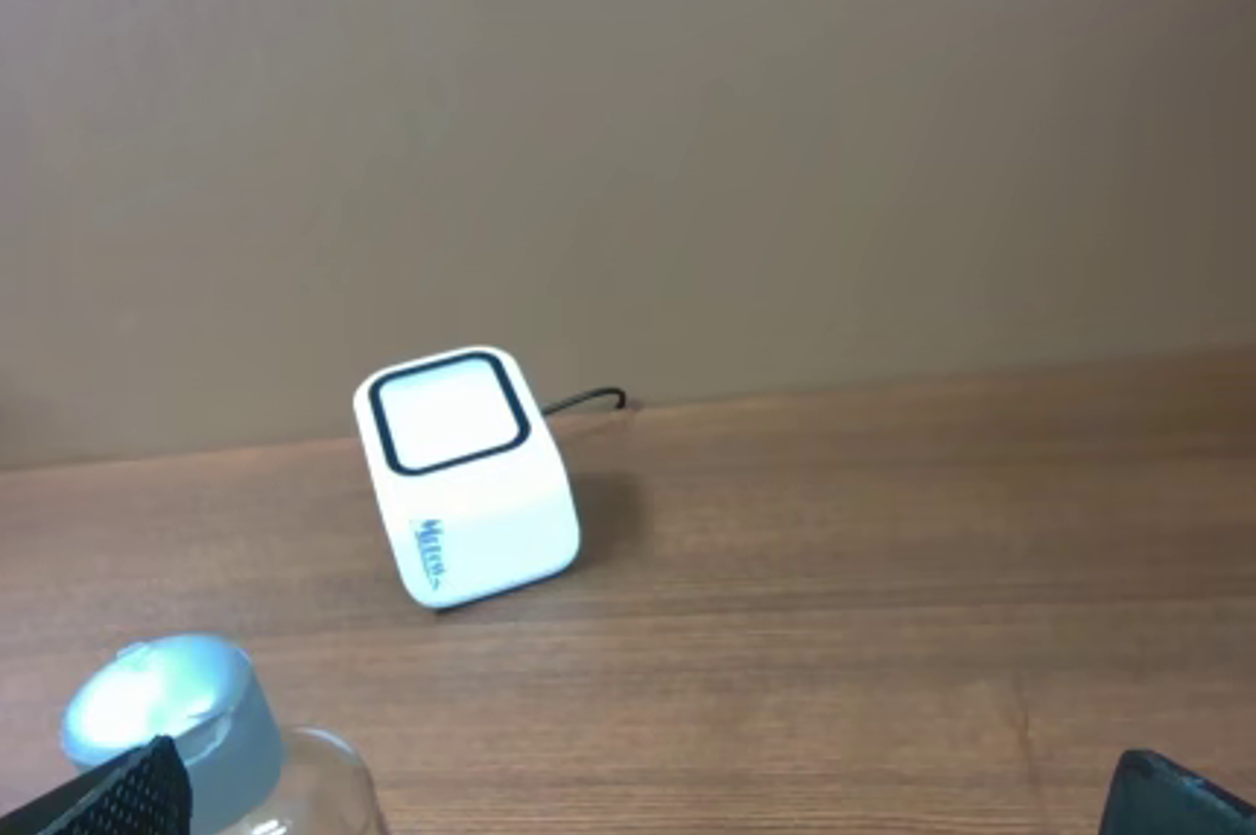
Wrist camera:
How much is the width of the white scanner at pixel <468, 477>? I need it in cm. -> 8.8 centimeters
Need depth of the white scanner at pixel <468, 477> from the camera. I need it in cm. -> 45.1 centimeters
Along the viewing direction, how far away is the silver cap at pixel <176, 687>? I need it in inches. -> 6.3 inches
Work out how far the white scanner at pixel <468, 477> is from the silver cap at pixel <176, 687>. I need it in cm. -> 29.3 centimeters
